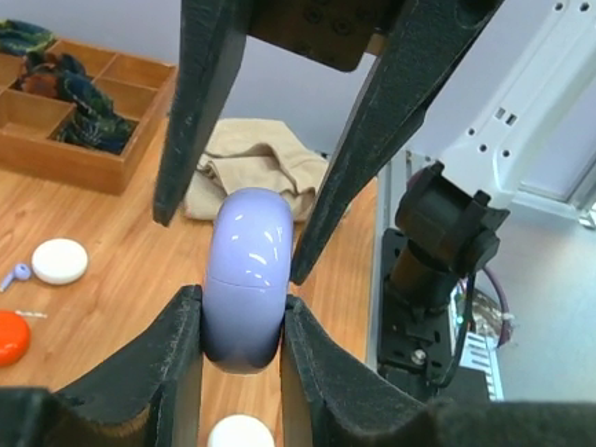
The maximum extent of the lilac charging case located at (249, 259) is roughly 5 cm.
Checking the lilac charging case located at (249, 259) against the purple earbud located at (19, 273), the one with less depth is the lilac charging case.
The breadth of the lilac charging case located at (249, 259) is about 2 cm.
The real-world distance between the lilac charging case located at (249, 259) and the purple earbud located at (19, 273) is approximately 41 cm.
